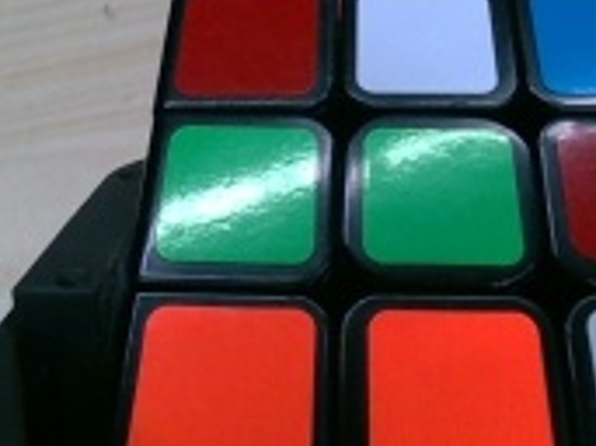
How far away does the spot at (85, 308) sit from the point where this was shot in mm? 73 millimeters
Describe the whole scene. A close-up shows part of a puzzle cube with red, white, blue, green and orange-red stickers on black pieces. Light glares off the green stickers. A dark object sits at the left edge, and a pale, wood-like surface is visible behind it.
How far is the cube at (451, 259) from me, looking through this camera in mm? 73 millimeters
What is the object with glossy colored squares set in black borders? It looks like a Rubik's-style puzzle cube.
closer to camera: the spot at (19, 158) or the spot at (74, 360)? the spot at (74, 360)
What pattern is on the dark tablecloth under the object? There is no dark tablecloth; the visible surface is pale and looks like wood.
